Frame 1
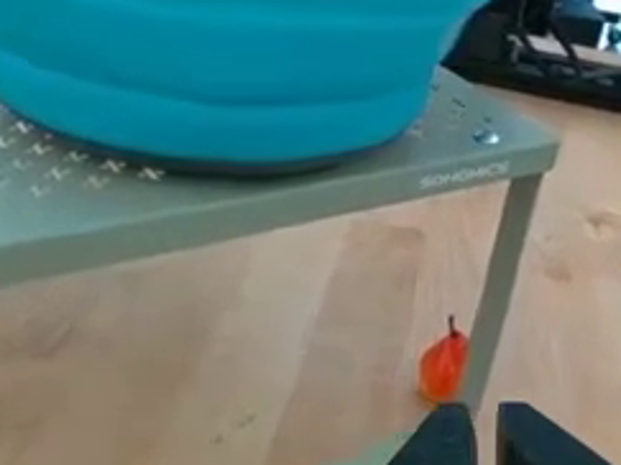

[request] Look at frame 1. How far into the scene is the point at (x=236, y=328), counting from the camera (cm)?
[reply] 43cm.
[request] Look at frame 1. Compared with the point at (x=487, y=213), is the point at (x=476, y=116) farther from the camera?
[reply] Nope.
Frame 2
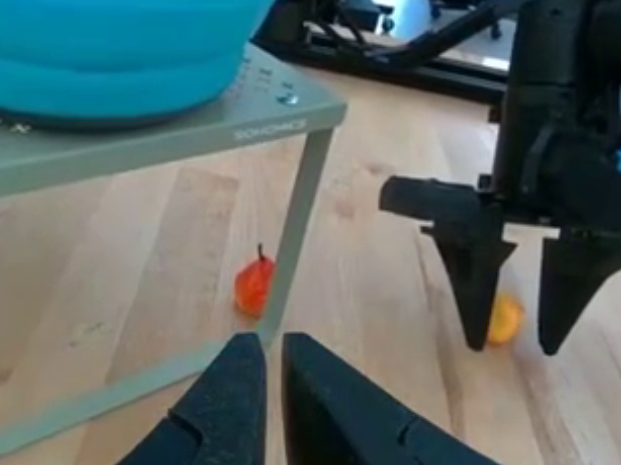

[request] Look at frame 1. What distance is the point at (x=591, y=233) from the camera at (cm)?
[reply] 55cm.
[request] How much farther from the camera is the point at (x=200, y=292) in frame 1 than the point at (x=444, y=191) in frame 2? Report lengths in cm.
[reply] 8cm.
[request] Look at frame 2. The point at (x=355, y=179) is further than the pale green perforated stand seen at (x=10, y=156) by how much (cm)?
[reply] 37cm.
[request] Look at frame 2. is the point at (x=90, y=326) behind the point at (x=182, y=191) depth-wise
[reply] Nope.
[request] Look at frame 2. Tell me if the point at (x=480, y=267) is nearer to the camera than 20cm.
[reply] Nope.
